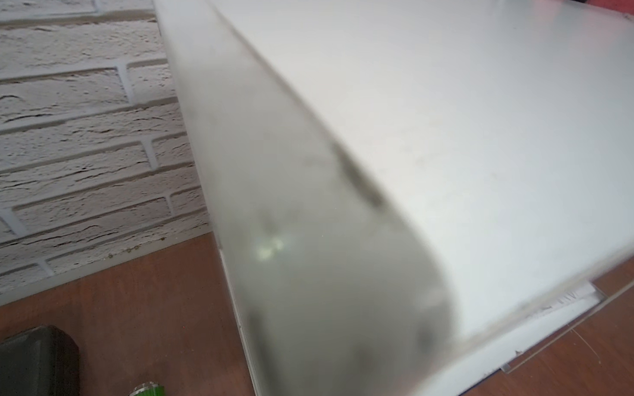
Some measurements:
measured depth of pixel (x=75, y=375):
31.8 centimeters
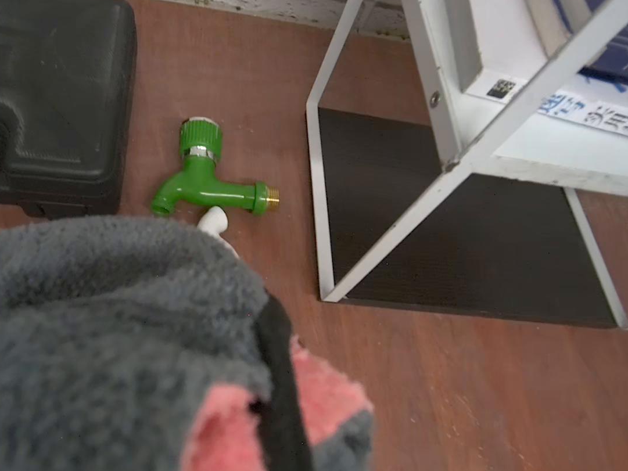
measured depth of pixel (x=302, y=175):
37.9 centimeters
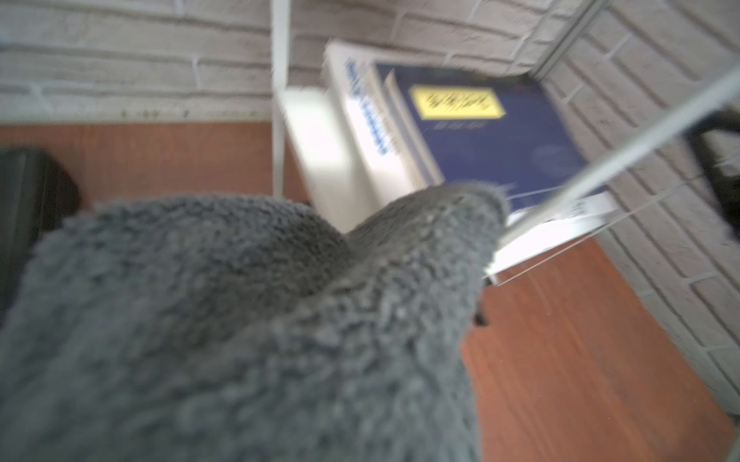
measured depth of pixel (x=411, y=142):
17.6 centimeters
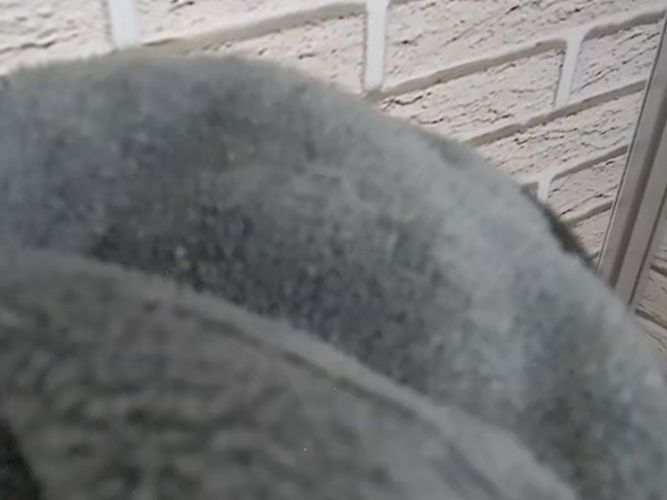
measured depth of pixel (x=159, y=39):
30.2 centimeters
